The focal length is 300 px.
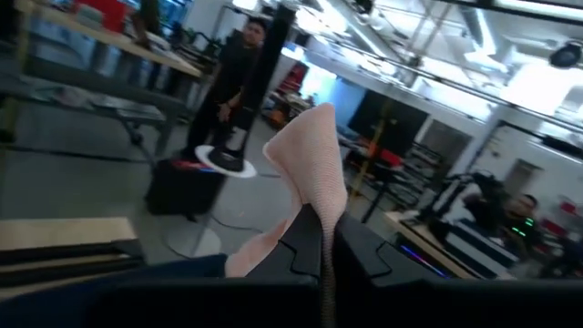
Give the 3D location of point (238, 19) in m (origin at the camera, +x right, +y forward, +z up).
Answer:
(-0.791, 4.227, 2.098)

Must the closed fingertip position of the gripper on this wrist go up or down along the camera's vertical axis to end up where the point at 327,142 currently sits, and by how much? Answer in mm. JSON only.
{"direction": "up", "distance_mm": 27}

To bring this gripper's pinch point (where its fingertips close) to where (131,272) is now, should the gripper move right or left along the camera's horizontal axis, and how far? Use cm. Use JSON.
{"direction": "left", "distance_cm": 19.1}

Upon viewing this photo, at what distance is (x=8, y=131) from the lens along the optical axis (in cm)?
94.9

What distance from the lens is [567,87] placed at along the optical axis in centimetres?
338.7

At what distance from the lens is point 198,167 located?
2.058 m

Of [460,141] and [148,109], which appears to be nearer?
[148,109]

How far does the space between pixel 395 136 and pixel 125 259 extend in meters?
2.105

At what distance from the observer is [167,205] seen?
80.23 inches

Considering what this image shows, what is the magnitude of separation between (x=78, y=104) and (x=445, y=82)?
469.4 centimetres

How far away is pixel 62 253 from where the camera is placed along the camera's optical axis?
0.594 metres

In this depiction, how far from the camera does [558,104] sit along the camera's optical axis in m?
3.409

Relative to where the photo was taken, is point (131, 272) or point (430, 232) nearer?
point (131, 272)

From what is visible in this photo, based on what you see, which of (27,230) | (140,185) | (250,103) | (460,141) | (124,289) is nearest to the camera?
(124,289)

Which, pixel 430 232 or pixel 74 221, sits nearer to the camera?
pixel 74 221

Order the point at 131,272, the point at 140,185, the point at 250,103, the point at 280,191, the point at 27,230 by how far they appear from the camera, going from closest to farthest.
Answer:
the point at 131,272, the point at 27,230, the point at 250,103, the point at 140,185, the point at 280,191

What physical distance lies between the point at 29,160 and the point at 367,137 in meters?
2.415

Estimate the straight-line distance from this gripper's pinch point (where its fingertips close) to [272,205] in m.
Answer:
2.897

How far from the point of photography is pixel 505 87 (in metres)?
3.949

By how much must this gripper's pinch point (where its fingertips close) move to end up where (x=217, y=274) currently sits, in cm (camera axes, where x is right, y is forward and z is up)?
(-12.0, 31.4, -13.9)

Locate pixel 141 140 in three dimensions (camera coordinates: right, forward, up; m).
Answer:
(-1.464, 2.838, 0.238)

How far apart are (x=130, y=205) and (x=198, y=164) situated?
519 mm

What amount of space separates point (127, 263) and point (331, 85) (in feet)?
15.841

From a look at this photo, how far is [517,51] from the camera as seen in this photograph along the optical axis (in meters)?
3.693

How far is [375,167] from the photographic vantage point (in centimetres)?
238.7

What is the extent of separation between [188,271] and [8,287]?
385mm

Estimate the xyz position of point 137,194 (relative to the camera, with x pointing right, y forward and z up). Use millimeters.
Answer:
(-1133, 2132, -211)
